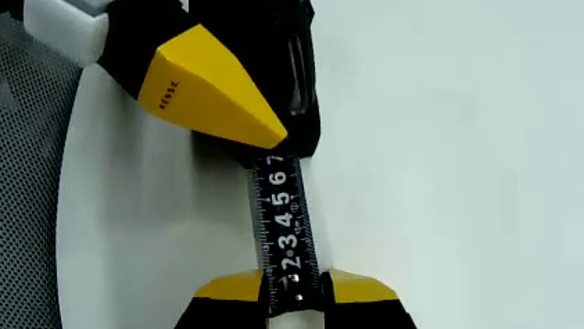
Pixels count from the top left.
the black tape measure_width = 0.9 inches
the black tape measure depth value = 4.6 inches
